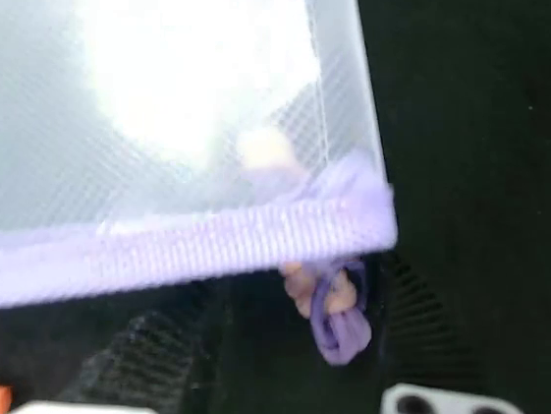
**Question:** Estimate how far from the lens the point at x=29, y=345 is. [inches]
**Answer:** Somewhere near 5.0 inches.

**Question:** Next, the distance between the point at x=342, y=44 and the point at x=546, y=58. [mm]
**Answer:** The distance is about 61 millimetres.

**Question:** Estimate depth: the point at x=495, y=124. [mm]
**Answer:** Looks like 129 millimetres.

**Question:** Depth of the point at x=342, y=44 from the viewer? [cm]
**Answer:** Depth: 12.6 centimetres.

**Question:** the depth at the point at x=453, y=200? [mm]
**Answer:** It's 129 millimetres away.

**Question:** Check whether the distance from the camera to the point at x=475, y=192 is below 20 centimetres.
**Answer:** yes

